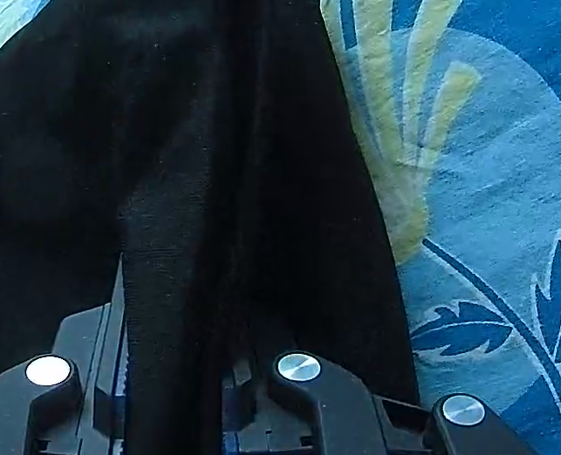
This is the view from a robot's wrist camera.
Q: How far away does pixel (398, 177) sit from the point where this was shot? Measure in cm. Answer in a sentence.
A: Its depth is about 13.3 cm.
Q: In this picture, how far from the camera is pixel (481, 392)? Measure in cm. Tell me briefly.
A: Approximately 10.7 cm.
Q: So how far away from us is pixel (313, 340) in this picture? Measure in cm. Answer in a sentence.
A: It's roughly 11.7 cm from the lens.
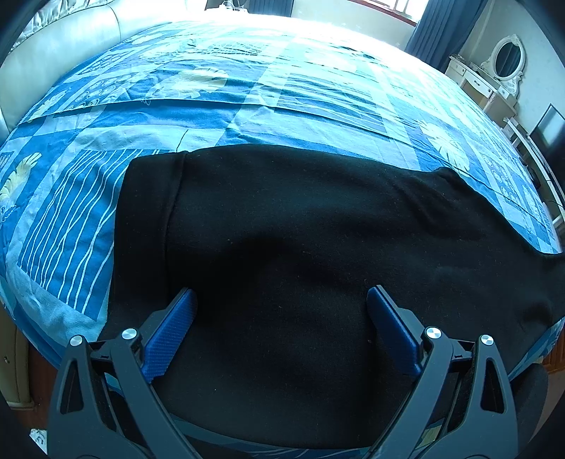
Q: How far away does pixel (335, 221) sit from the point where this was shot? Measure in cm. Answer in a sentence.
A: Its depth is about 12.2 cm.
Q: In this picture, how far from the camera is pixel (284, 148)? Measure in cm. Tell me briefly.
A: Approximately 14.7 cm.
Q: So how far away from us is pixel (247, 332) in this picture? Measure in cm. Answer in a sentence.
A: It's roughly 9.8 cm from the lens.
